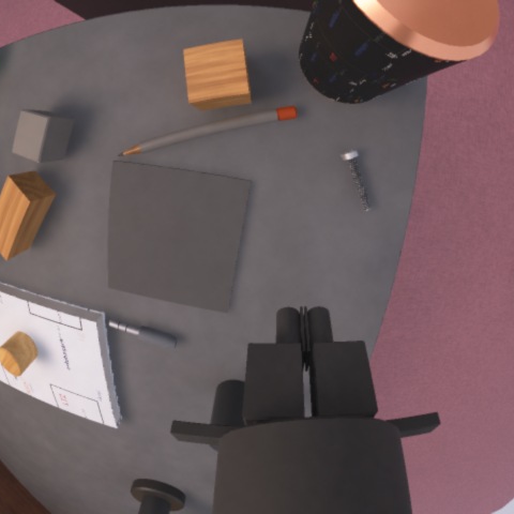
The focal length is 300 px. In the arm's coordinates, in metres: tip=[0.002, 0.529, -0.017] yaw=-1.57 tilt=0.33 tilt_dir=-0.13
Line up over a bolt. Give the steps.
Bolt: pixel (357, 178)
Spot straight below the gripper: (290, 260)
Gap right in the image ≈ 0.045 m
Gap up in the image ≈ 0.061 m
Image right, in the arm's axes = (cos(yaw), sin(yaw)) = (cos(-1.57), sin(-1.57)) = (0.001, -1.000)
Image up, in the arm's axes = (-sin(yaw), cos(yaw)) = (1.000, 0.001)
Move = gap right · image right + gap up · image up = 0.045 · (0.001, -1.000) + 0.061 · (1.000, 0.001) = (0.061, -0.045) m
Target = tip + move = (0.002, 0.529) + (0.061, -0.045) = (0.063, 0.484) m
Length of the move = √(0.061² + (-0.045)²) = 0.076 m
Lined up before the move (within 0.02 m)? 0.076 ≥ 0.02, so no
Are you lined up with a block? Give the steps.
Block: pixel (217, 75)
Spot straight below the gripper: (290, 260)
Gap right in the image ≈ -0.043 m
Gap up in the image ≈ 0.124 m
Image right, in the arm's axes = (cos(yaw), sin(yaw)) = (cos(-1.57), sin(-1.57)) = (0.001, -1.000)
Image up, in the arm's axes = (-sin(yaw), cos(yaw)) = (1.000, 0.001)
Move = gap right · image right + gap up · image up = -0.043 · (0.001, -1.000) + 0.124 · (1.000, 0.001) = (0.124, 0.043) m
Target = tip + move = (0.002, 0.529) + (0.124, 0.043) = (0.126, 0.572) m
Length of the move = √(0.124² + 0.043²) = 0.131 m
Lined up (within 0.02 m)? 0.131 ≥ 0.02, so no
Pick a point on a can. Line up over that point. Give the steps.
Can: pixel (390, 43)
Spot straight below the gripper: (290, 260)
Gap right in the image ≈ 0.024 m
Gap up in the image ≈ 0.116 m
Image right, in the arm's axes = (cos(yaw), sin(yaw)) = (cos(-1.57), sin(-1.57)) = (0.001, -1.000)
Image up, in the arm's axes = (-sin(yaw), cos(yaw)) = (1.000, 0.001)
Move = gap right · image right + gap up · image up = 0.024 · (0.001, -1.000) + 0.116 · (1.000, 0.001) = (0.116, -0.024) m
Target = tip + move = (0.002, 0.529) + (0.116, -0.024) = (0.118, 0.505) m
Length of the move = √(0.116² + (-0.024)²) = 0.118 m
Lined up before the move (within 0.02 m)? 0.118 ≥ 0.02, so no
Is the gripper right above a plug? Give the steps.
Plug: pixel (148, 334)
Spot straight below the gripper: (290, 260)
Gap right in the image ≈ -0.118 m
Gap up in the image ≈ -0.059 m
Image right, in the arm's axes = (cos(yaw), sin(yaw)) = (cos(-1.57), sin(-1.57)) = (0.001, -1.000)
Image up, in the arm's axes = (-sin(yaw), cos(yaw)) = (1.000, 0.001)
Move = gap right · image right + gap up · image up = -0.118 · (0.001, -1.000) + (-0.059) · (1.000, 0.001) = (-0.059, 0.118) m
Target = tip + move = (0.002, 0.529) + (-0.059, 0.118) = (-0.057, 0.647) m
Length of the move = √((-0.059)² + 0.118²) = 0.132 m
Lined up (within 0.02 m)? 0.132 ≥ 0.02, so no
